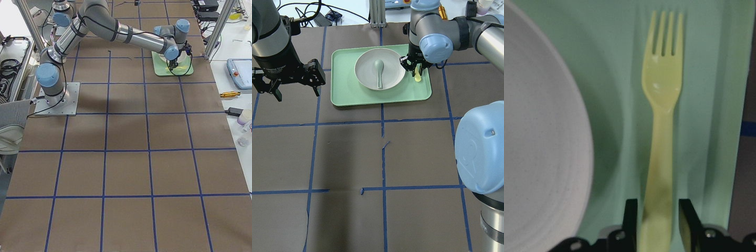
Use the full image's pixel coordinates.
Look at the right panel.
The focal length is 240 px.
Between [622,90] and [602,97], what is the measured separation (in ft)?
0.045

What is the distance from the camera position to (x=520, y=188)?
6.61 inches

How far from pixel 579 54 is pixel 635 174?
0.284 ft

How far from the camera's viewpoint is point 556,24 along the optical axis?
0.151 metres

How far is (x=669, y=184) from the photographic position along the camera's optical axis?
15.9 cm

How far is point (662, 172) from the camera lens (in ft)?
0.519

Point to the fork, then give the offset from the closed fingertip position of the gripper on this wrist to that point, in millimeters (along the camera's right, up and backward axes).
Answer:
[663,94], offset (3, 79, 5)

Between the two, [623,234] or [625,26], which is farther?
[625,26]

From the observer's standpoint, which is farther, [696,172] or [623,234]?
[696,172]

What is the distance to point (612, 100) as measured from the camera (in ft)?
0.520

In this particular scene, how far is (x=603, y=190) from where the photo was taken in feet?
0.552

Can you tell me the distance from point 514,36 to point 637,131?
0.304 feet

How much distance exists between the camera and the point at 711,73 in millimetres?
154

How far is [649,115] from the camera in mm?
159

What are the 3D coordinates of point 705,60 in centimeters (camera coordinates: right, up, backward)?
(4.8, 4.2, -15.3)

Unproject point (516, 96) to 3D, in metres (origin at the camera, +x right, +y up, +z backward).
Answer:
(-0.071, 0.018, -0.156)

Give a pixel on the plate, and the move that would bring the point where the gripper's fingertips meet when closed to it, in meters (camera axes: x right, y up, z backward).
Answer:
(519, 141), offset (-0.091, 0.048, -0.002)

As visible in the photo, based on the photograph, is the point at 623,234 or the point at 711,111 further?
the point at 711,111
